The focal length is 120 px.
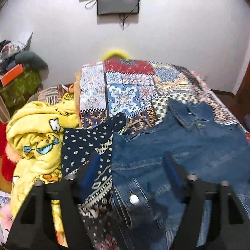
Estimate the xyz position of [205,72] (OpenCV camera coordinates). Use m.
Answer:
(1.107, -0.734, 1.253)

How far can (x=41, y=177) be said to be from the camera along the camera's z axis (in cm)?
23.6

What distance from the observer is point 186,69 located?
60.6 cm

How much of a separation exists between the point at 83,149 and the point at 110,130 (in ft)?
0.337

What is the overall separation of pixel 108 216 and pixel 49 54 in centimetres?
152.9

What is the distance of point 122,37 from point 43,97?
3.048 feet

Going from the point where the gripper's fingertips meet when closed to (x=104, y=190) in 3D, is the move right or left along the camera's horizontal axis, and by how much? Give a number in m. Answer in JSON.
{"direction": "left", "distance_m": 0.054}

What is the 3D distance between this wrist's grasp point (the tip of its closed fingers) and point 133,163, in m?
0.127

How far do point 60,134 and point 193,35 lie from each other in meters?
1.536

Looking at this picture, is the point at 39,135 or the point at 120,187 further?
the point at 39,135

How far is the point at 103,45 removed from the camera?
1.017 metres

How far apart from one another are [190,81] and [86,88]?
1.503 feet

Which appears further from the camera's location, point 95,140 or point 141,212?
point 95,140

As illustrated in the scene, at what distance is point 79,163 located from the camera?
10.69 inches

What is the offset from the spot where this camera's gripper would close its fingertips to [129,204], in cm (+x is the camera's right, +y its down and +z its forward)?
(-0.2, 11.6, 5.4)

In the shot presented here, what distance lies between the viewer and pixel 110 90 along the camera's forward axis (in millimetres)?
428

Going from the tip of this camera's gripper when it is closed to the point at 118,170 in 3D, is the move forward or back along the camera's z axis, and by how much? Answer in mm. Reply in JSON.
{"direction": "forward", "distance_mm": 103}

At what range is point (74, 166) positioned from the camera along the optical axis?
26.4 centimetres

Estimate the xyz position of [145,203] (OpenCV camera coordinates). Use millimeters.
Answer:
(38, 151, 187)

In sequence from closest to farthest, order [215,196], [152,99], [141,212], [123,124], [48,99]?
[215,196]
[141,212]
[123,124]
[152,99]
[48,99]

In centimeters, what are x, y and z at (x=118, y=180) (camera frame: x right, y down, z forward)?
(-1.4, 11.0, 21.8)

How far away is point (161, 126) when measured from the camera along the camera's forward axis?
34.3cm

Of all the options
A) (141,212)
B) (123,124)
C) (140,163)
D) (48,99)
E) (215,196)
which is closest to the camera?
(215,196)

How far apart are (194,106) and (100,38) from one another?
44.70 inches

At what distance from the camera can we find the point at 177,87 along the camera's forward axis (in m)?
0.435

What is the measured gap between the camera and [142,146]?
27.4cm

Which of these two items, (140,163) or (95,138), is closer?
(140,163)
